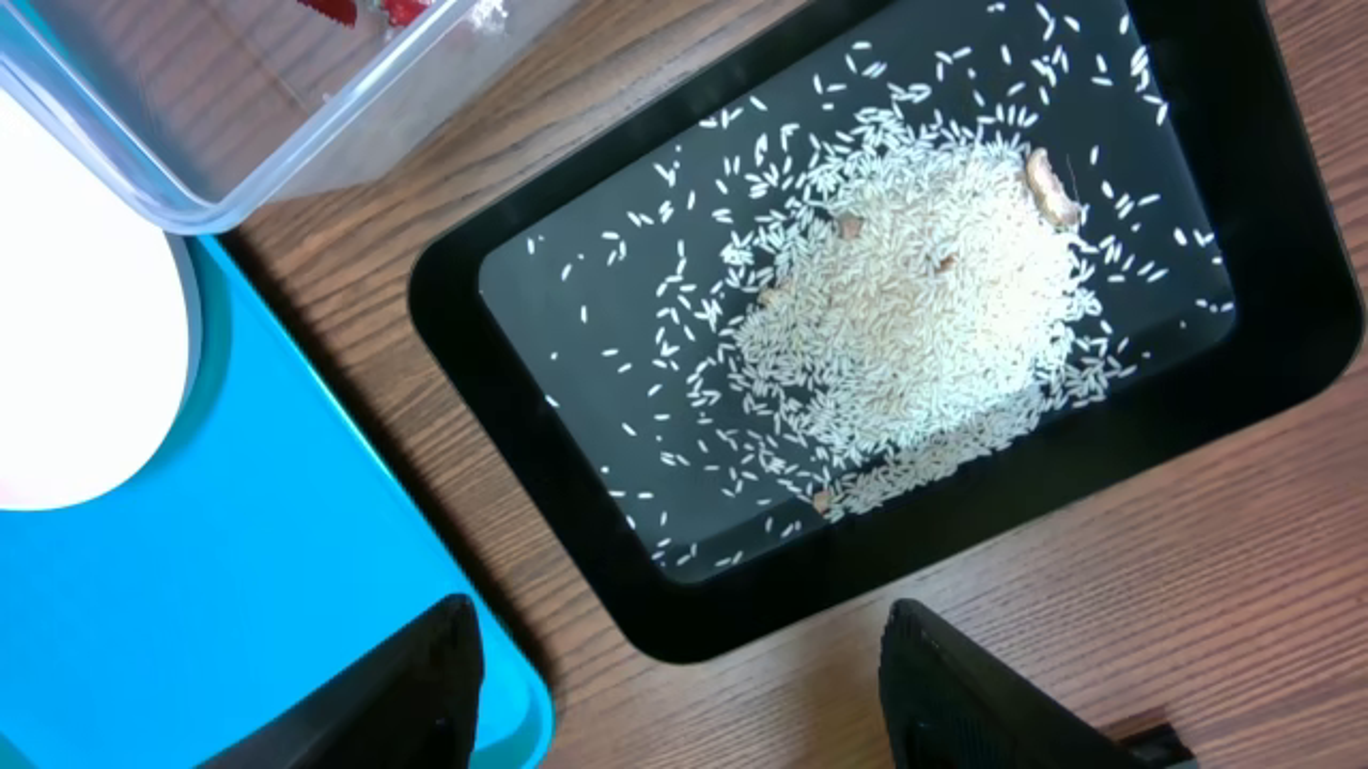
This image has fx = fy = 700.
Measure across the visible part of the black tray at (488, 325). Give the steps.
Real size: about 28.5 cm
Opposite edges: (498, 446), (1290, 98)
Size in pixels = sqrt((1290 - 498)^2 + (446 - 98)^2) = 865 px
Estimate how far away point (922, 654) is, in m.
0.079
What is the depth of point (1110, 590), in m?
0.297
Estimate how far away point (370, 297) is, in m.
0.284
